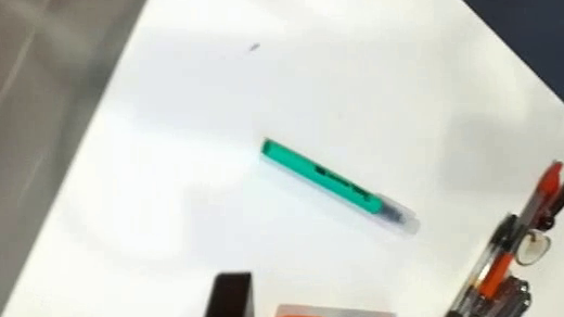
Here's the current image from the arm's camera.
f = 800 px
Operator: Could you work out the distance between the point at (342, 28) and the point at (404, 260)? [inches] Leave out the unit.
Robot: 6.1
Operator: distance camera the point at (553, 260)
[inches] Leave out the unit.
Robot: 24.3
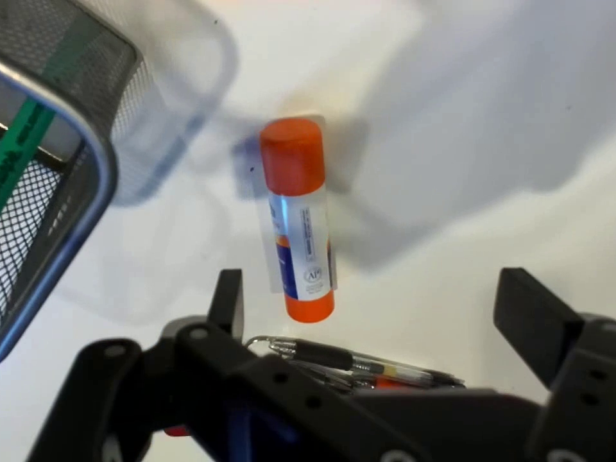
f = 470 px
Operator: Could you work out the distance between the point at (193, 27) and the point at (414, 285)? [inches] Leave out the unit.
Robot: 7.0
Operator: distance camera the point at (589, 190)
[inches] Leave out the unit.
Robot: 9.8
